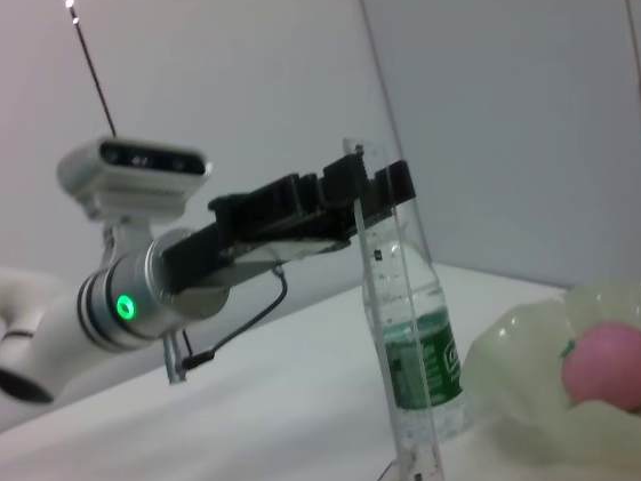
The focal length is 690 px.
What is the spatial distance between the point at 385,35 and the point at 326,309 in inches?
14.13

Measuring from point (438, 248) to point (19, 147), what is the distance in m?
0.538

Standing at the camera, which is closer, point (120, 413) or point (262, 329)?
point (120, 413)

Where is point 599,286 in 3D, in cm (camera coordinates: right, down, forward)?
(22.6, 3.7, 56.0)

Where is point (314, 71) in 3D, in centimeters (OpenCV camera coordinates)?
(-0.7, -22.1, 90.8)

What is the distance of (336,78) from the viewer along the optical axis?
0.916m

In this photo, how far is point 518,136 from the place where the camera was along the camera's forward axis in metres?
0.723

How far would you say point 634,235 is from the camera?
62.6 centimetres

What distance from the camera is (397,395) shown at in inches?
20.09

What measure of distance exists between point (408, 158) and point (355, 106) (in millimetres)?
99

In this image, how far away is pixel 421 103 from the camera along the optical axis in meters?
0.867

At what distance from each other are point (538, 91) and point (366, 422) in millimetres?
359

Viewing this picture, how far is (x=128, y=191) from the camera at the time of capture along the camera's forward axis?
47.3cm

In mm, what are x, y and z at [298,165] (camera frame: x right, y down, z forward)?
(-29, -100, 918)

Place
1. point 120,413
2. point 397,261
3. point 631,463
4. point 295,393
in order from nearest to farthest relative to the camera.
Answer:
1. point 631,463
2. point 397,261
3. point 295,393
4. point 120,413

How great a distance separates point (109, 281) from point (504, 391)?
0.275 m

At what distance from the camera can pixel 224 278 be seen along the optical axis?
0.398 m

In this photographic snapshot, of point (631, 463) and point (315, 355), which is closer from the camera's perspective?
point (631, 463)

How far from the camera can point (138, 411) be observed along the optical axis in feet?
2.415

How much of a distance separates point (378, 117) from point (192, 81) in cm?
25.0

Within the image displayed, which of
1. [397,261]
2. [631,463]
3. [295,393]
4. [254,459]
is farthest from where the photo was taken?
[295,393]

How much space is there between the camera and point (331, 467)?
516mm

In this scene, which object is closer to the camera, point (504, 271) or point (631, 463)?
point (631, 463)
